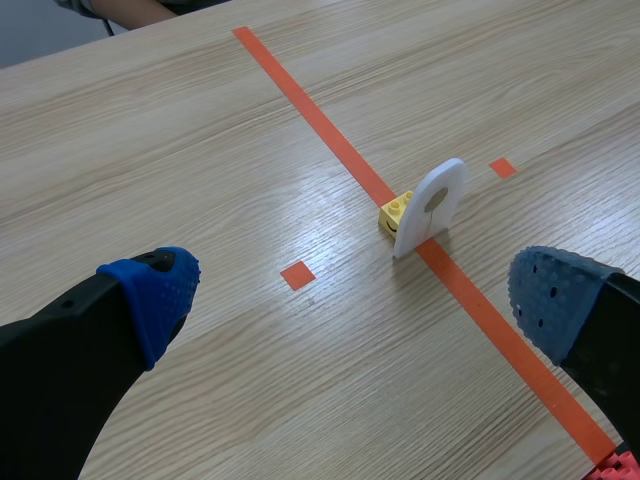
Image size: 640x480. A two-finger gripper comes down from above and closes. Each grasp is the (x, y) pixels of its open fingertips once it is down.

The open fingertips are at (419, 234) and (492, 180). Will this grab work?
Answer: No

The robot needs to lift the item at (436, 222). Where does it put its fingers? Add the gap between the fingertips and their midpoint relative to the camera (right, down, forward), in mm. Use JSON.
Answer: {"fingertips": [[392, 221], [473, 176]], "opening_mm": 73, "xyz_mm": [76, -35, 271]}

